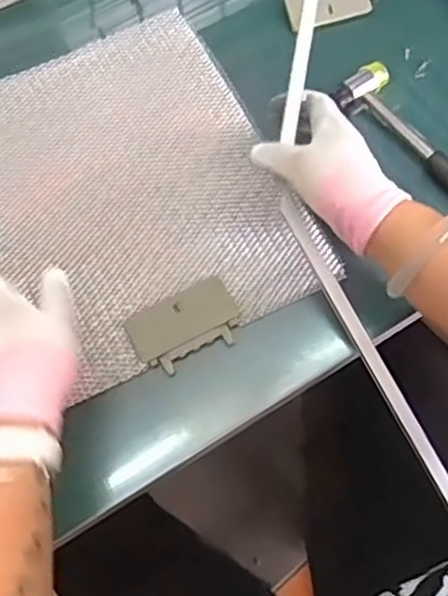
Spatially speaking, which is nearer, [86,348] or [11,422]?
[11,422]

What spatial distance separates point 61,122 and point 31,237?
4.86 inches

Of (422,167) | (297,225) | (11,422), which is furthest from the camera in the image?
(422,167)

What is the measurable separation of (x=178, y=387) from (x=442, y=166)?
0.968ft

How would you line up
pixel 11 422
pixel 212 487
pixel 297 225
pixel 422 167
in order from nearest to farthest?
1. pixel 11 422
2. pixel 297 225
3. pixel 422 167
4. pixel 212 487

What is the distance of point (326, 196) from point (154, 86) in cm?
24.4

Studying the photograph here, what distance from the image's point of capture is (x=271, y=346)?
54.1cm

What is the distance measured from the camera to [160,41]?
653 mm

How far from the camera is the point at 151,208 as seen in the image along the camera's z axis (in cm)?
58.8

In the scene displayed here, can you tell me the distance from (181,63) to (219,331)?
0.28 meters

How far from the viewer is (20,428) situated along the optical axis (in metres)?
0.41

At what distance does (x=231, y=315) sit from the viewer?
542 mm

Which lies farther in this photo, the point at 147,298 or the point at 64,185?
the point at 64,185

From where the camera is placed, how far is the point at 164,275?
560 millimetres

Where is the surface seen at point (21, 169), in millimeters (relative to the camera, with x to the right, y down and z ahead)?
(-184, -118, 618)

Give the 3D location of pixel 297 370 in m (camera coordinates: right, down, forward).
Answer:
(0.059, 0.058, 0.536)

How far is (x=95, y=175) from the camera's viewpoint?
0.61 m

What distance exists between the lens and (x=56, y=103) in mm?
640

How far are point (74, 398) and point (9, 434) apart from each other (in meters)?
0.11

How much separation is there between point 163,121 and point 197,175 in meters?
0.07

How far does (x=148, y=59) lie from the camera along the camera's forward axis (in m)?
0.65

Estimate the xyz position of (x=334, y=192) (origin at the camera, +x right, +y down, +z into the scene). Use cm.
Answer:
(8.1, -7.7, 48.5)

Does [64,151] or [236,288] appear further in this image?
[64,151]
